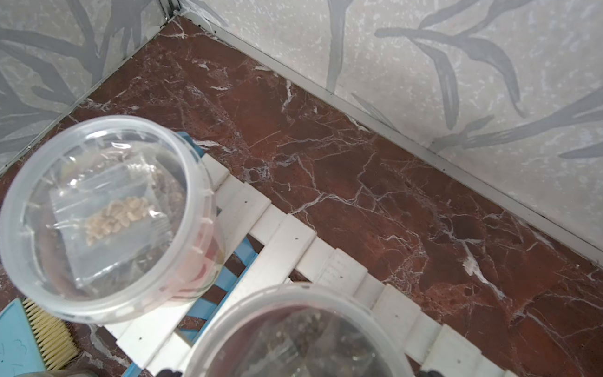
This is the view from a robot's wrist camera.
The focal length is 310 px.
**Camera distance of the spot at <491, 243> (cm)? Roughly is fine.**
~45 centimetres

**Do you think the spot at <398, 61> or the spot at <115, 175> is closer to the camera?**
The spot at <115, 175>

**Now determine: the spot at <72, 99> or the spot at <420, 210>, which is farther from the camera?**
The spot at <72, 99>

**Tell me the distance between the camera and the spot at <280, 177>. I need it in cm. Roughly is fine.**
~49 centimetres

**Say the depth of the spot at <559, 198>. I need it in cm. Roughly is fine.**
~45 centimetres

